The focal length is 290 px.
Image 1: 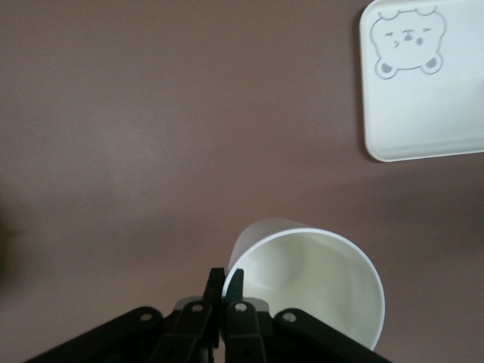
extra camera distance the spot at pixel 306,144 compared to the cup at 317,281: 0.232 m.
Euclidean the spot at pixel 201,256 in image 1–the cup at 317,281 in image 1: 0.289 m.
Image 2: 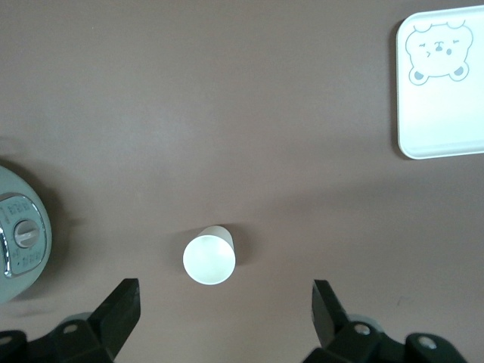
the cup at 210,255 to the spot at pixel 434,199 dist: 0.387 m.
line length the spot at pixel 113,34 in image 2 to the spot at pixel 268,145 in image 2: 0.302 m.
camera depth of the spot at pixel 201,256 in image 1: 0.459 m.
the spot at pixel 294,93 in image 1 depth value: 0.419 m.
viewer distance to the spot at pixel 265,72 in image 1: 0.416 m.
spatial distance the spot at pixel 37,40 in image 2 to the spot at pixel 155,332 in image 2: 0.537 m.
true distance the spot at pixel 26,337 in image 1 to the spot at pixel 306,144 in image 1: 0.555 m.
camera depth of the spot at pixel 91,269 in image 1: 0.467 m.
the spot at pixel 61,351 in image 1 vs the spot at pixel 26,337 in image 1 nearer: The spot at pixel 61,351 in image 1.
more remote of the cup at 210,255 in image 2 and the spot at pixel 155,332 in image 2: The spot at pixel 155,332 in image 2.
